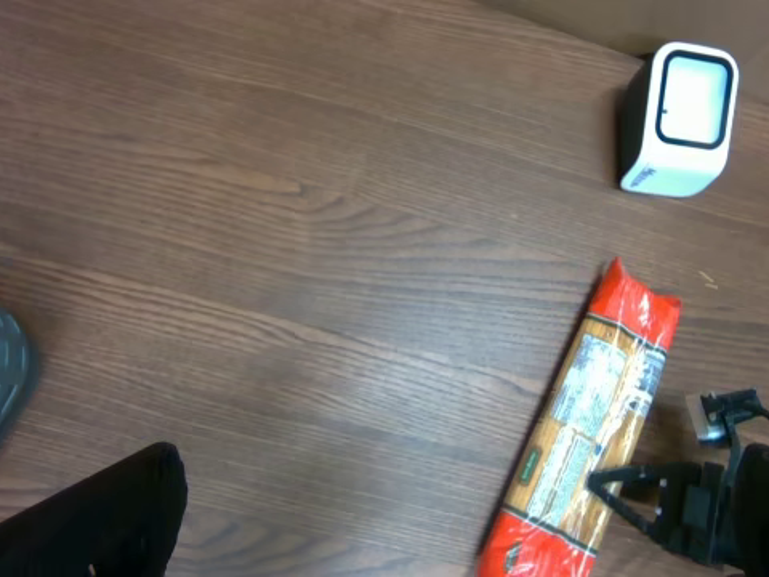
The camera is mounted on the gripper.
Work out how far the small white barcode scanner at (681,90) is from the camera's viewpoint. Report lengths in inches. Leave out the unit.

18.7

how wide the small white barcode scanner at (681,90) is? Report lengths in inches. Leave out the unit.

4.0

